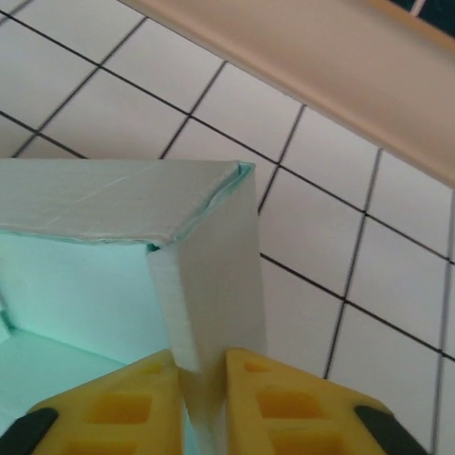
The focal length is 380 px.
[INFO] lateral move to align with the paper box at (x=97, y=308): left 4.5 centimetres
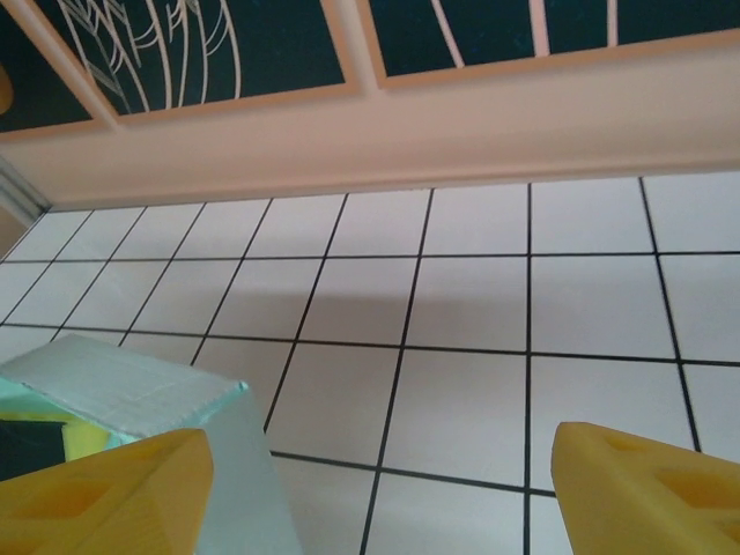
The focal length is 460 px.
[INFO] lateral move to align with the paper box at (x=134, y=396): left 9.0 centimetres
